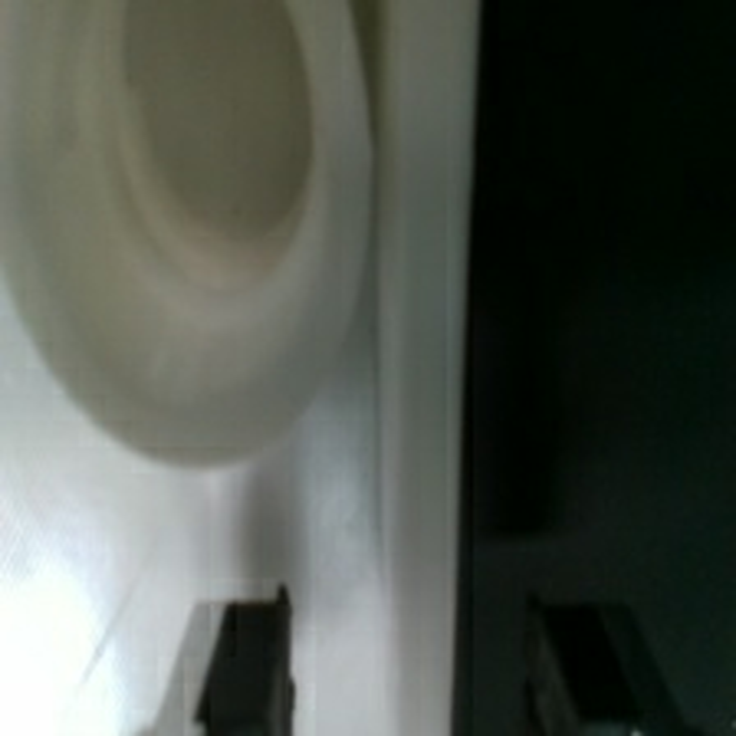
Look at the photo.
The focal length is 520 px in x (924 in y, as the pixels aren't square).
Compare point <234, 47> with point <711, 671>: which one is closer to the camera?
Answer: point <234, 47>
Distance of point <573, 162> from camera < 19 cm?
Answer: yes
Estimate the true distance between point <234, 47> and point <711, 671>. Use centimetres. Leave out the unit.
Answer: 11.8
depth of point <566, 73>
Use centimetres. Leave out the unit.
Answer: 8.1
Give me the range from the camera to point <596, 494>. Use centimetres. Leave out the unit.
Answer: 10.0
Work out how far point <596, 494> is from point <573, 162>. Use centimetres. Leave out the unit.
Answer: 3.7
